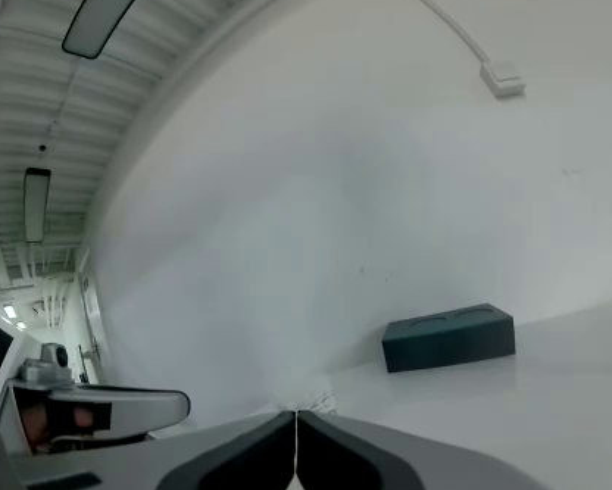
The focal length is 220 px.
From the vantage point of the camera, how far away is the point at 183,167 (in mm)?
931

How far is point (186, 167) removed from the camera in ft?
3.019

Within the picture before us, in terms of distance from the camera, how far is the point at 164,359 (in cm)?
100.4

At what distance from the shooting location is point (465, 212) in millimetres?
457

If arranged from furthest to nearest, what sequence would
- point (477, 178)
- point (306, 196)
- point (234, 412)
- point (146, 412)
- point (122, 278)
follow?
point (122, 278)
point (234, 412)
point (306, 196)
point (477, 178)
point (146, 412)

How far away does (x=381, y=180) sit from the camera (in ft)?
1.806

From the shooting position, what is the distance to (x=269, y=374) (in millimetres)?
666

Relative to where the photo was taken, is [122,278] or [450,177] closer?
[450,177]

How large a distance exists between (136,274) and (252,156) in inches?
41.16

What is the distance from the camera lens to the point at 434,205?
490mm

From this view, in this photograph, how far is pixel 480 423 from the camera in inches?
6.84

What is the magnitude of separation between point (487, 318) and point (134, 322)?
68.74 inches

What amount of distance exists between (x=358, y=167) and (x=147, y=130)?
131.6 centimetres

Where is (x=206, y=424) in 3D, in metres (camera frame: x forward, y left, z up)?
(0.835, 0.517, -0.900)

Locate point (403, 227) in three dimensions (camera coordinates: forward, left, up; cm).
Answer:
(51.9, -23.2, 4.8)

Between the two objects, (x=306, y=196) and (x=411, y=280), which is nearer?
(x=411, y=280)

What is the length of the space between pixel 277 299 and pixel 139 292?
3.406 ft

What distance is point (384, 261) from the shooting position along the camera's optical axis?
0.534 metres

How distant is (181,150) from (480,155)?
1.102 metres

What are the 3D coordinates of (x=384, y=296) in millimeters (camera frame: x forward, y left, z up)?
(526, -197, -122)

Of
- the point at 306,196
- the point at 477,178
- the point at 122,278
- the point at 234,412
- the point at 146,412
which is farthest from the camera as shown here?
the point at 122,278

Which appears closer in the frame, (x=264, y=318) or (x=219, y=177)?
(x=264, y=318)

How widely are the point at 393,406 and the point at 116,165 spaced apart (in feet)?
6.927
